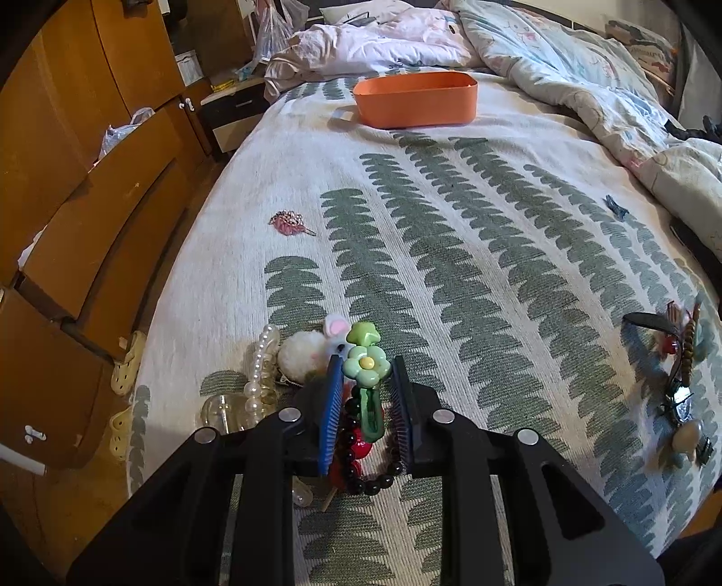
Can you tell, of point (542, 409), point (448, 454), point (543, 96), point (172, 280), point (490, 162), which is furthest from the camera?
point (543, 96)

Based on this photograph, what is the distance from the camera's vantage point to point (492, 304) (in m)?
0.189

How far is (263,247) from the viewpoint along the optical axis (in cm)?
24.5

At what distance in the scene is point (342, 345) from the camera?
0.501 feet

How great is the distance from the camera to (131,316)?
2.211ft

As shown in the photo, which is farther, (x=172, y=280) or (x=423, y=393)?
(x=172, y=280)

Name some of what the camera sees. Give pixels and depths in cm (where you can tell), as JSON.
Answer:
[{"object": "bedspread", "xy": [474, 235], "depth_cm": 22.4}, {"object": "black bead bracelet", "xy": [361, 455]}, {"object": "orange bin", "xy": [415, 99], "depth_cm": 32.7}, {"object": "green flower hair clip", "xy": [367, 374], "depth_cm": 10.8}]

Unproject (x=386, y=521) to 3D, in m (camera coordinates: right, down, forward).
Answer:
(0.013, 0.126, 0.116)

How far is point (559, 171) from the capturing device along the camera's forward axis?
273 mm

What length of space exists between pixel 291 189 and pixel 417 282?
0.188 m

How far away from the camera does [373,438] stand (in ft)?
0.339

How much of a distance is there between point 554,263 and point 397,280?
0.133 meters

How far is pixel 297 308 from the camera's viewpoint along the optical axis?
20.5 cm

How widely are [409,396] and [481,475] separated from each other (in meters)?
0.038

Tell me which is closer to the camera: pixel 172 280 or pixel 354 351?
pixel 354 351

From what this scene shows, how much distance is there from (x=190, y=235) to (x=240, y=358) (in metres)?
0.229

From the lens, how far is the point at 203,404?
0.166 m

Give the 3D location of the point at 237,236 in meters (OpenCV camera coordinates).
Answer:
(-0.127, -0.058, 0.260)
